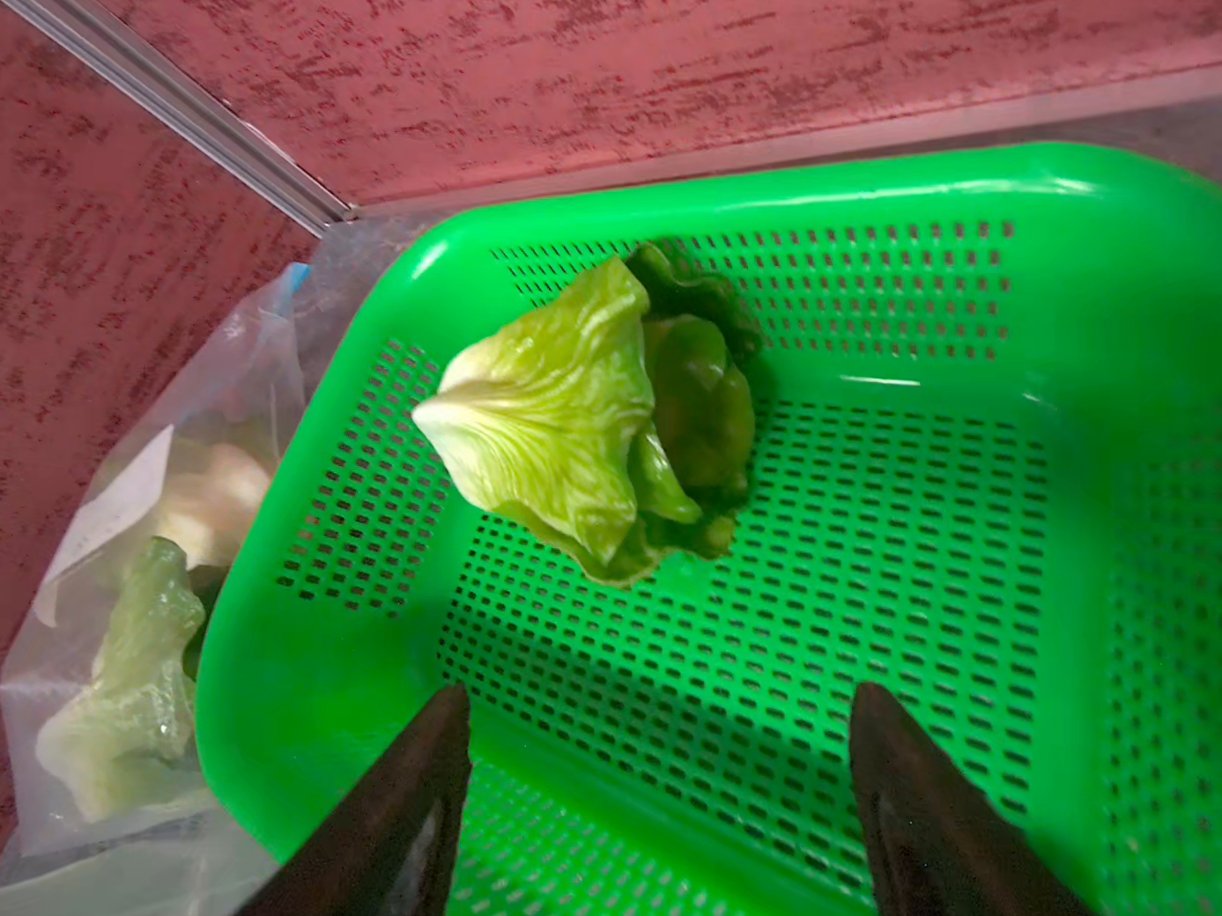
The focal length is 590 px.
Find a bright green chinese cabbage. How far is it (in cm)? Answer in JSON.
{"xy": [585, 424], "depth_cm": 22.2}
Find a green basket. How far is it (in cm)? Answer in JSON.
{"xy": [1049, 534], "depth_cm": 22.1}
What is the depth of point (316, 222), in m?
0.639
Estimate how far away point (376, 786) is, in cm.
7.2
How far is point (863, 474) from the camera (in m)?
0.259
